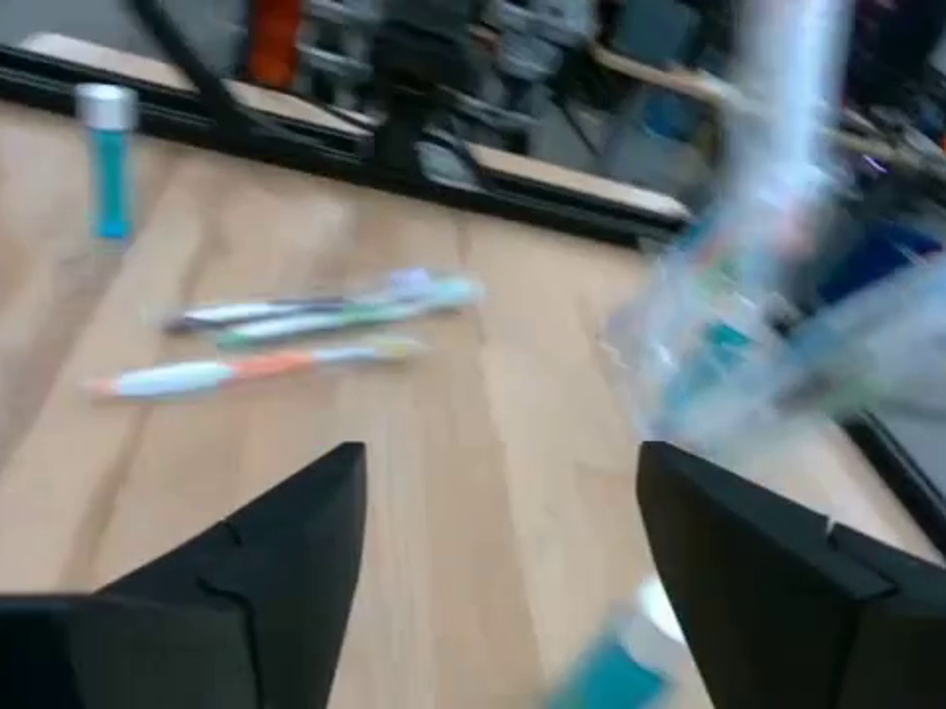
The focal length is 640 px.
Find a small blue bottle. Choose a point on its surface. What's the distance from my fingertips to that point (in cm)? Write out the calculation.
Where the fingertips would meet: at (502, 465), depth ≈ 10.9 cm
Small blue bottle: at (107, 101), depth ≈ 36.7 cm
Forward = object depth - fingertip depth = 36.7 - 10.9 = 25.8 cm
Right of the fingertips ≈ -20.4 cm
Down from the fingertips ≈ -16.8 cm
Straight-line distance = √(forward² + right² + down²) = √(25.8² + (-20.4)² + (-16.8)²) = 36.9 cm
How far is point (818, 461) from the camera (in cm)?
45.1
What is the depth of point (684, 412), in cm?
38.1
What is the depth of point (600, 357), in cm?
47.4
